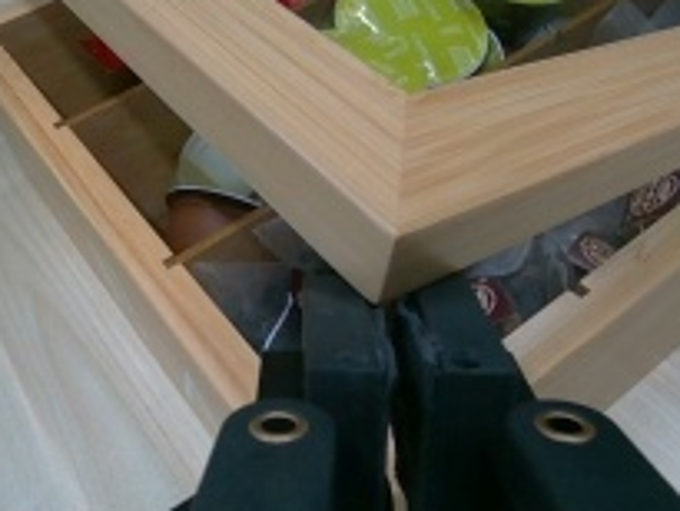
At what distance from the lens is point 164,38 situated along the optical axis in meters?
0.128

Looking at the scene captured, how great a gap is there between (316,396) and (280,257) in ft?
0.395

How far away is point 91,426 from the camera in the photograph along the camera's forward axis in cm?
23.5

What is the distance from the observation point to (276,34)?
0.446 ft

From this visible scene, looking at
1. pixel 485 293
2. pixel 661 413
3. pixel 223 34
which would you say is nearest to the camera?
pixel 223 34

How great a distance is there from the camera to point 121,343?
0.254 metres

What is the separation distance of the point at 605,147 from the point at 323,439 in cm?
6.7

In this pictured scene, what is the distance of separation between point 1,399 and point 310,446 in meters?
0.212

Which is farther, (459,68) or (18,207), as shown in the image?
(18,207)

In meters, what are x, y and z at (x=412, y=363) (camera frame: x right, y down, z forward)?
(0.008, 0.012, 0.082)

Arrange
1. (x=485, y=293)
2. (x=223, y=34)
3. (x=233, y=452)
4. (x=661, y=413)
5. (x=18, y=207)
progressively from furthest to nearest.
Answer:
(x=18, y=207)
(x=661, y=413)
(x=485, y=293)
(x=223, y=34)
(x=233, y=452)

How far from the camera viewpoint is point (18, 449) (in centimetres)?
23.1

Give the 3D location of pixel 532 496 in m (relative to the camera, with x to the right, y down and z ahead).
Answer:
(0.017, 0.021, 0.064)

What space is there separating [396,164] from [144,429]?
6.68 inches

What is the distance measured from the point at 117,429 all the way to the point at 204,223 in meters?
0.076

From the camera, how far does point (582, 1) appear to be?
26.1 centimetres

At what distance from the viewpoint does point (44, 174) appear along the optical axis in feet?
0.744

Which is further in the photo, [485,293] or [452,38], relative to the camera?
[452,38]

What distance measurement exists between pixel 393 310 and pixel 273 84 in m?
0.044

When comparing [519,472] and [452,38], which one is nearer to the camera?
[519,472]

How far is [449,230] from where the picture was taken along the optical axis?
0.091 m

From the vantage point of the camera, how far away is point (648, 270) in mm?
170

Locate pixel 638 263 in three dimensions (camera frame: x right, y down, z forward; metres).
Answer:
(0.070, 0.002, 0.171)
